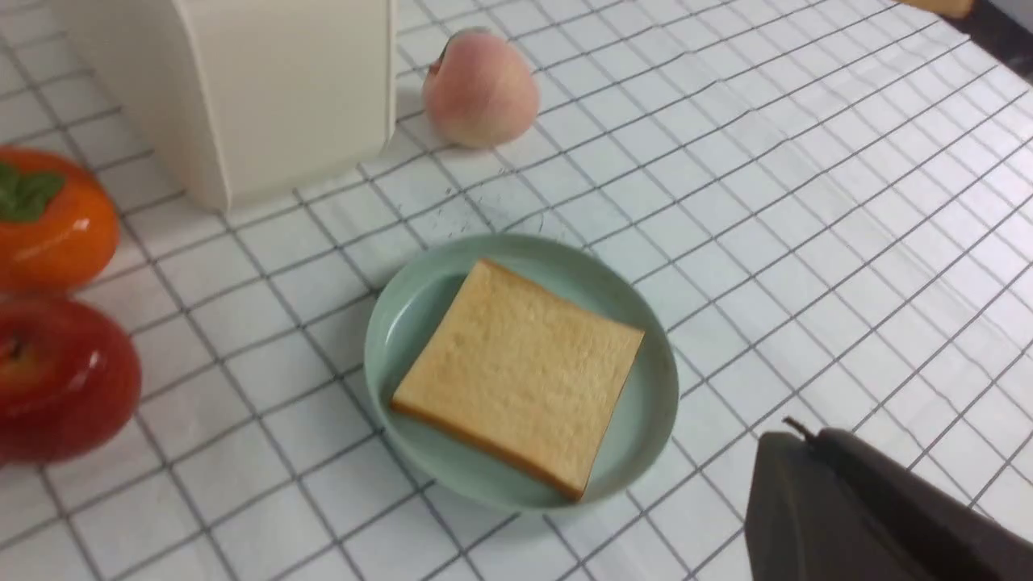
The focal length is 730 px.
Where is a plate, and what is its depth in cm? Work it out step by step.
Pixel: (414, 301)
Edges: (365, 373), (675, 373)
Size in pixels = 675 - 365 = 310 px
Physical size ~ 18.6 cm
Distance = focal length * physical size / size in pixels = 730 * 18.6 / 310 = 43.8 cm
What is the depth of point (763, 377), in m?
0.488
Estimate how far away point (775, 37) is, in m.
0.731
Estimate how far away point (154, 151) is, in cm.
47.1
